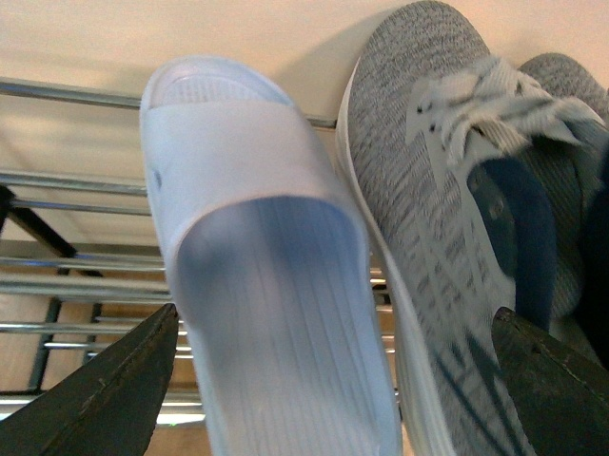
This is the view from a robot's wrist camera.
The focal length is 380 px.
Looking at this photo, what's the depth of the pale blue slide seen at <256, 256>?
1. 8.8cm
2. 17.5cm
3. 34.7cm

2.

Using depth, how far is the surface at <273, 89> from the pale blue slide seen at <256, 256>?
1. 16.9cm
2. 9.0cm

2.

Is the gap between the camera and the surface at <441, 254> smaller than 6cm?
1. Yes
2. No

2.

